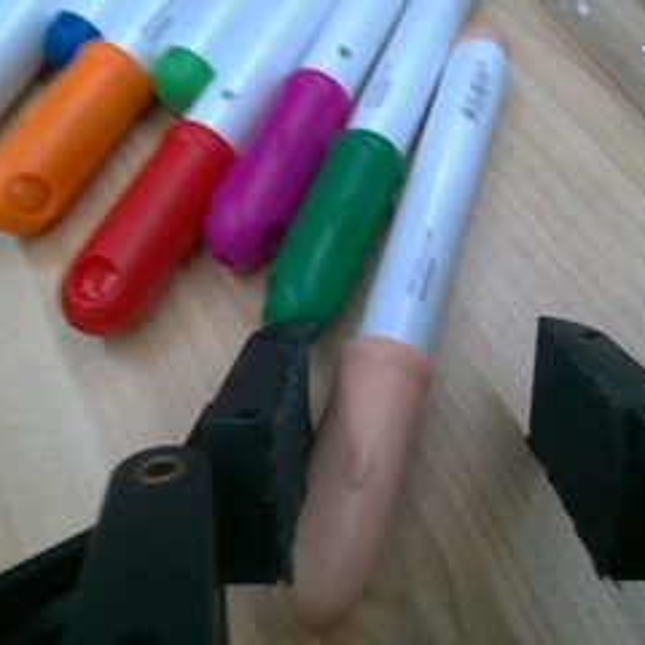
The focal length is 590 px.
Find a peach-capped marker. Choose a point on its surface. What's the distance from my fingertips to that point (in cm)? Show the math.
Where the fingertips would meet: pixel (418, 367), depth: about 11.2 cm
Peach-capped marker: pixel (366, 428), depth: about 9.6 cm
Ahead = object depth - fingertip depth = 9.6 - 11.2 = -1.6 cm
Right of the fingertips: about -1.0 cm
Down from the fingertips: about 0.9 cm
Distance = sqrt(ahead^2 + right^2 + down^2) = sqrt((-1.6)^2 + (-1.0)^2 + 0.9^2) = 2.1 cm
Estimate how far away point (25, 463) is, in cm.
10.7
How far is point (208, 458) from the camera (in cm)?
6.6
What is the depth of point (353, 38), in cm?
13.4
